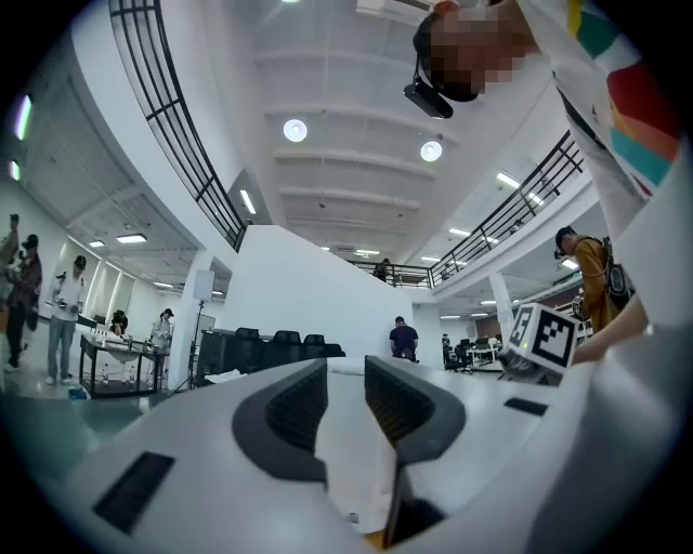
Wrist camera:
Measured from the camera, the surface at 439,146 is 2.90 m away.
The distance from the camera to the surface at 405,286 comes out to 6.09 m.
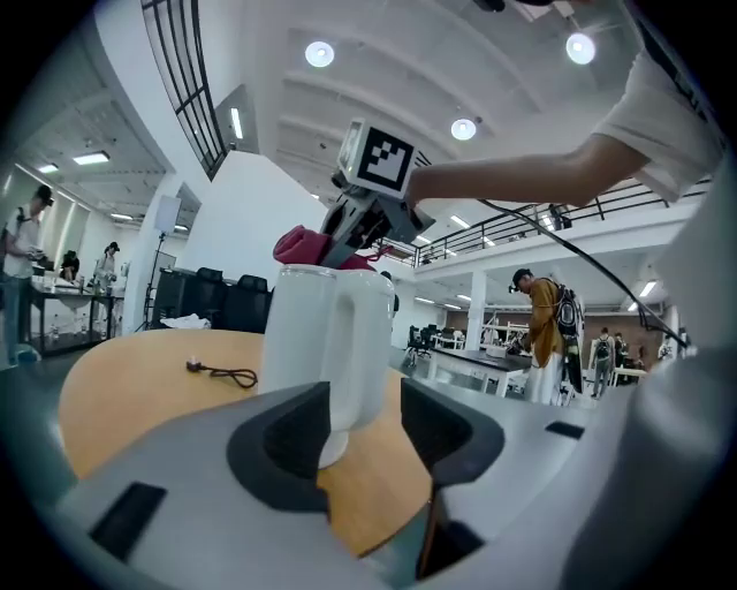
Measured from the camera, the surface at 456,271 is 4.50 m away.
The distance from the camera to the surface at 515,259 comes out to 2.93 m.
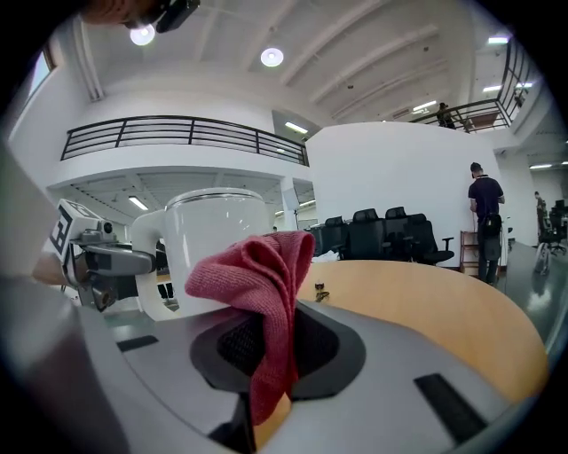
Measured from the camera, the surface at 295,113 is 3.76 m away.
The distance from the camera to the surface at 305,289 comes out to 0.50 m.
